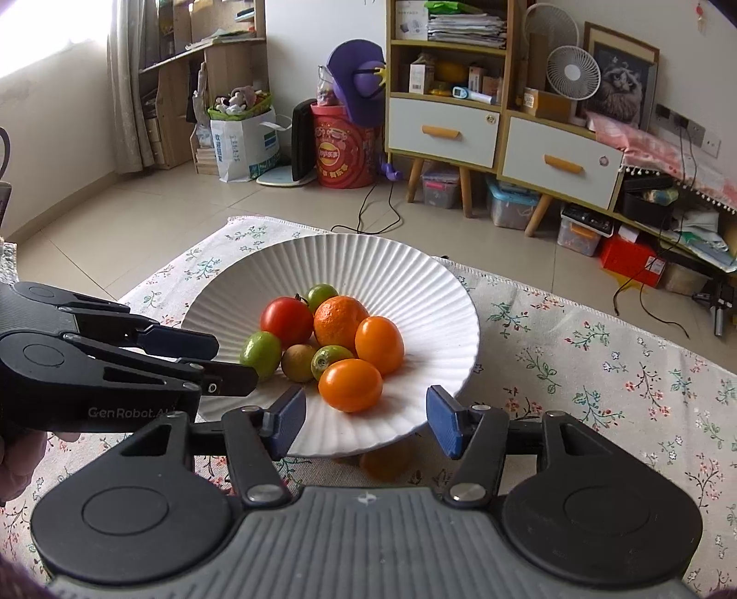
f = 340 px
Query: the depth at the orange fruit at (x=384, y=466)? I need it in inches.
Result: ~6.9 inches
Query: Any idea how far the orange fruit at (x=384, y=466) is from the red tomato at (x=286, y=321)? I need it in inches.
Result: ~4.6 inches
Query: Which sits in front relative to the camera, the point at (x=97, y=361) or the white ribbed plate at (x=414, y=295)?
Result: the point at (x=97, y=361)
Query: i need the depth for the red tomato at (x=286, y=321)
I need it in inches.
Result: ~9.1 inches
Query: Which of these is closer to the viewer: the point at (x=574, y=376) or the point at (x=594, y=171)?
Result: the point at (x=574, y=376)
